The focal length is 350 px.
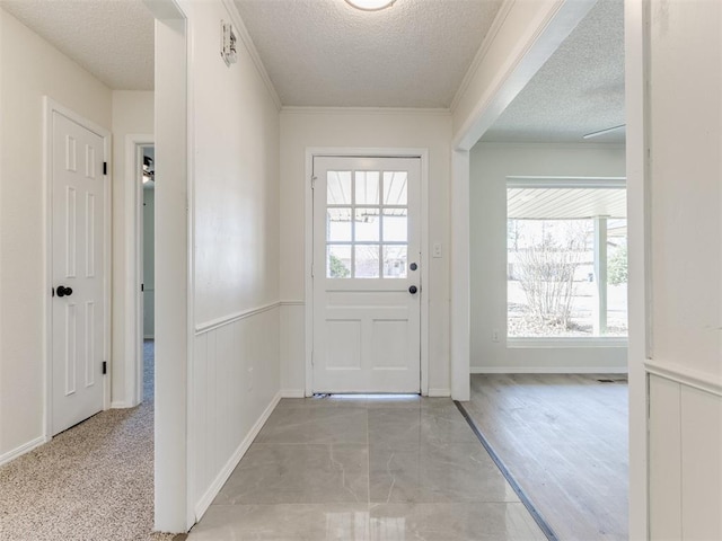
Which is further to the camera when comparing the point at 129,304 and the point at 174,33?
the point at 129,304

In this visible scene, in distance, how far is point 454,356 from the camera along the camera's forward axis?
2.82m

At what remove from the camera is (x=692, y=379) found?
2.54 ft

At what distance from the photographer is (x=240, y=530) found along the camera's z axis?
1.37 m

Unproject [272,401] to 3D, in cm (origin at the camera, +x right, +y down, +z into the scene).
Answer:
(-67, 99, 261)

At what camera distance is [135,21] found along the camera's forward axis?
6.27ft

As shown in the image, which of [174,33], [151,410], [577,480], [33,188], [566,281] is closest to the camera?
[174,33]

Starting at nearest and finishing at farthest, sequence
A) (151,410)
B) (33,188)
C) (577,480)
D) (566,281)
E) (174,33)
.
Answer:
(174,33), (577,480), (33,188), (151,410), (566,281)

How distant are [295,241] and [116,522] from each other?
201cm

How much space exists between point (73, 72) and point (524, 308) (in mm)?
4222

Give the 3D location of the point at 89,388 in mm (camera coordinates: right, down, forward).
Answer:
(-1904, 827, 2430)

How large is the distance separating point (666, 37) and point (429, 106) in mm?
2149

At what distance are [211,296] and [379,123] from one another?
2052 millimetres

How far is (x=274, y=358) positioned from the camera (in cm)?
273

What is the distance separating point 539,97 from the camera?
8.61 feet

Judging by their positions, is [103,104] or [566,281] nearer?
[103,104]

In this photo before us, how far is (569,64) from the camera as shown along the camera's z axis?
2219mm

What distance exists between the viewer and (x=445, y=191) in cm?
291

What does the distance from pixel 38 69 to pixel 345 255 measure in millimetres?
2248

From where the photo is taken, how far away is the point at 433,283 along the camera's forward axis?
290cm

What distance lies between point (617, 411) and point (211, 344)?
2.84m

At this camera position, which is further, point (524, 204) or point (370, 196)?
point (524, 204)

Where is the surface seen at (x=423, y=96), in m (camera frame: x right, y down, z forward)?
(0.48, -1.34, 2.66)
